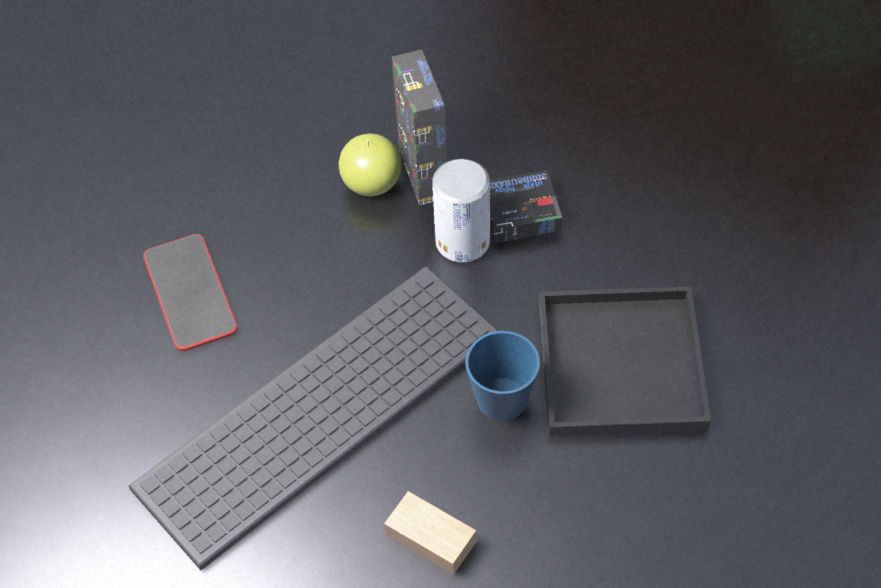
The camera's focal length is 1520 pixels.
**i need the depth for the box seen at (523, 207)
No need to be exact.**
1.8 m.

**How far does the phone seen at (190, 292) lie from the point of view of this shot? No need to be exact.**
1.8 m.

**what is distance of pixel (435, 138) to the camera
No need to be exact.**
1.8 m.

**For this image, determine the depth of the keyboard seen at (310, 417). No need to be exact.**
1.7 m.

